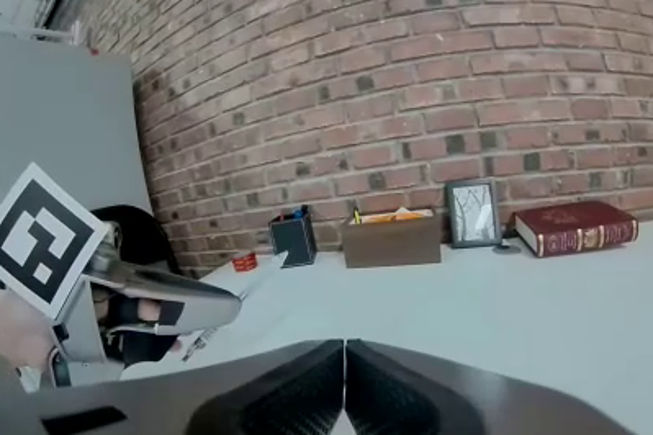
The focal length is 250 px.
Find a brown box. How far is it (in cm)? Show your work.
Pixel: (391, 239)
Endpoints: (343, 239), (441, 236)
Size in the image = √((441 − 343)² + (239 − 236)²) = 98 px
Real size ≈ 19.6 cm
Depth = focal length × real size ÷ size in the image = 250 × 19.6 ÷ 98 = 50.0 cm
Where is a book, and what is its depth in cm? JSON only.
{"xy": [576, 228], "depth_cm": 36.2}
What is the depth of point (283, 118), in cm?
61.1
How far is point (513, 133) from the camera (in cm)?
48.7
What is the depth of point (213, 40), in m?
0.602
